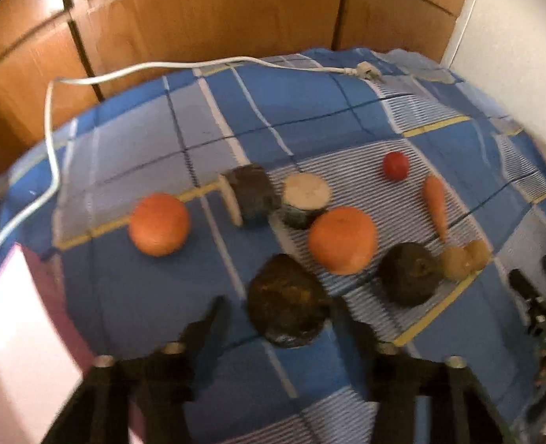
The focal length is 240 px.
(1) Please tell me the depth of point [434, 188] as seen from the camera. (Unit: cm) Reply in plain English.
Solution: Point [434, 188] sits about 17.2cm away.
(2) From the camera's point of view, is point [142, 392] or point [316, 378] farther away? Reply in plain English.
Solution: point [316, 378]
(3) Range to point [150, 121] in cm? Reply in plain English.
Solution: 21.2cm from the camera.
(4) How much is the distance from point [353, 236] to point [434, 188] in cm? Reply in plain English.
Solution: The distance is about 11.1cm.
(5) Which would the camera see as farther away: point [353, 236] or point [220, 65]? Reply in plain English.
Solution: Point [220, 65] is deeper.
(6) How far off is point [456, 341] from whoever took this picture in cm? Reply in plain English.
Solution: Its depth is about 12.0cm.
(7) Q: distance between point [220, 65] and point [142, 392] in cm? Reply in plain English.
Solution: Around 30.6cm, point to point.
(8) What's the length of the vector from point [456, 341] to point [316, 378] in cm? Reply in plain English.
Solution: Straight line: 10.8cm.
